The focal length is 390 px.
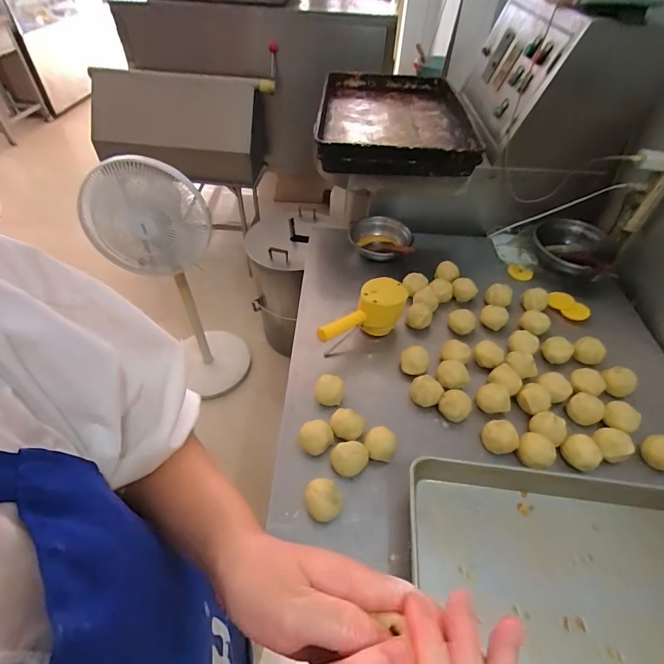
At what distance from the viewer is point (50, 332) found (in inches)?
9.06

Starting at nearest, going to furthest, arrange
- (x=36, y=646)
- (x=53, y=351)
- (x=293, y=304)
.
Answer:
(x=36, y=646), (x=53, y=351), (x=293, y=304)

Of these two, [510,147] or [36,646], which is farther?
[510,147]

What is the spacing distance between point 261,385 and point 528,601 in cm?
149.5

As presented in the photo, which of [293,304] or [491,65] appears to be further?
[293,304]

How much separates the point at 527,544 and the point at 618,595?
119 mm

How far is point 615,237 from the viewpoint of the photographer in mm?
1007

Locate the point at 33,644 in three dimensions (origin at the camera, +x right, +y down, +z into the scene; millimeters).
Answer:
(-120, 125, 155)

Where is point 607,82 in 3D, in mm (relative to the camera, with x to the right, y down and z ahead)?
(681, -618, 953)

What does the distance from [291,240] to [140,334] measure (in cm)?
125.4

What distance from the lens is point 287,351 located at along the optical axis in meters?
1.801

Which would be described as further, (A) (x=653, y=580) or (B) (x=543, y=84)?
(B) (x=543, y=84)

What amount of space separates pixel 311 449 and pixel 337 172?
0.668 metres

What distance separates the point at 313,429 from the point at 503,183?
0.839 metres

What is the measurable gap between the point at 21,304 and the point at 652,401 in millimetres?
1047

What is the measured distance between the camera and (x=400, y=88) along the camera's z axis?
132.4 centimetres

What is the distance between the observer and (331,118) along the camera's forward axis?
113.6 cm

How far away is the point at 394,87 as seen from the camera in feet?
4.287

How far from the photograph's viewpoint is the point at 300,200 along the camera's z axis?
2.693 m

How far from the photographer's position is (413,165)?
93.9 centimetres

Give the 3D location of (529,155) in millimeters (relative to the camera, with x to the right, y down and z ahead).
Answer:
(574, -514, 1123)

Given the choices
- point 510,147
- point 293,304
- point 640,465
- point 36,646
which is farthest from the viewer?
point 293,304

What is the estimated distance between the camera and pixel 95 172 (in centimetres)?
103.4
